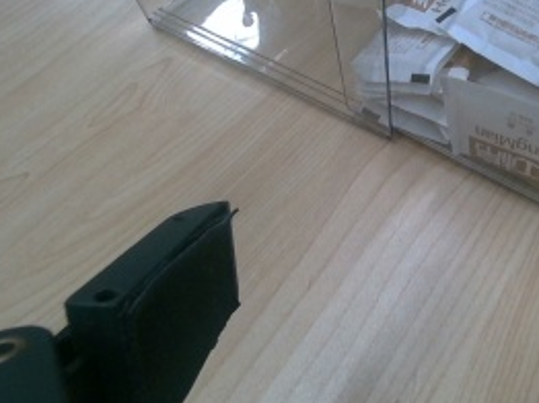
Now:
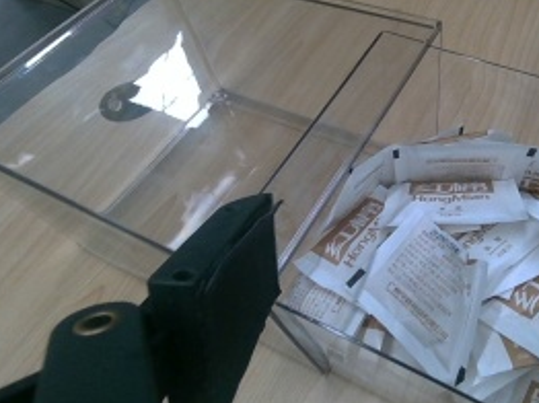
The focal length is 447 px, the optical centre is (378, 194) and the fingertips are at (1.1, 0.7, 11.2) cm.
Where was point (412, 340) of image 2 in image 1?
[506, 56]
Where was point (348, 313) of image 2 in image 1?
[434, 48]
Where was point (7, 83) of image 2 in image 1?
out of view
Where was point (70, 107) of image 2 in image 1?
out of view
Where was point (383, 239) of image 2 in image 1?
out of view
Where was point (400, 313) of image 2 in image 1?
[493, 36]
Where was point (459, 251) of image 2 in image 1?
out of view
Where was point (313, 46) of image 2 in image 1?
out of view
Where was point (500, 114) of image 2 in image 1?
out of view
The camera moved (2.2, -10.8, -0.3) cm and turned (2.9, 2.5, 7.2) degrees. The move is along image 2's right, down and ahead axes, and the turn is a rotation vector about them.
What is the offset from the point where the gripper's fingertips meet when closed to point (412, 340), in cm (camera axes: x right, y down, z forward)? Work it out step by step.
Same point in image 1: (506, 56)
Lens distortion: small
Corrected for the turn = (506, 56) rotated by (-2.9, -2.5, -7.2) degrees = (467, 68)
Shift in y = 68 - 340 = -272 px
Pixels from centre = 68 - 194 = -126 px
Depth = (focal length · move down - pixels from centre · move ahead) / shift = (447 · (-10.8) - (-126) · (-0.3)) / (-272) = (-4827.6 - 37.8) / (-272) = -4865.4 / (-272) = 17.9 cm
Right of the camera = (x - centre x) · depth / focal length = (412 - 378) · 17.9 / 447 = 1.4 cm
Down from the camera = (y - centre y) · depth / focal length = (340 - 194) · 17.9 / 447 = 5.8 cm
From the fingertips = (right, down, depth) - fingertips = (1.4, 5.8, 17.9) - (1.1, 0.7, 11.2) = (0.3, 5.1, 6.7) cm
Would the fingertips close on that exact spot? no
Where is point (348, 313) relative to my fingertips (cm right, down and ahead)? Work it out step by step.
Same point in image 1: (434, 48)
Lens distortion: small
Corrected for the turn = (434, 48) rotated by (-2.9, -2.5, -7.2) degrees = (397, 69)
Shift in y = 69 - 313 = -244 px
Pixels from centre = 69 - 194 = -125 px
Depth = (focal length · move down - pixels from centre · move ahead) / shift = (447 · (-10.8) - (-125) · (-0.3)) / (-244) = (-4827.6 - 37.5) / (-244) = -4865.1 / (-244) = 19.9 cm
Right of the camera = (x - centre x) · depth / focal length = (348 - 378) · 19.9 / 447 = -1.3 cm
Down from the camera = (y - centre y) · depth / focal length = (313 - 194) · 19.9 / 447 = 5.3 cm
From the fingertips = (right, down, depth) - fingertips = (-1.3, 5.3, 19.9) - (1.1, 0.7, 11.2) = (-2.4, 4.6, 8.7) cm
Would the fingertips close on that exact spot? no
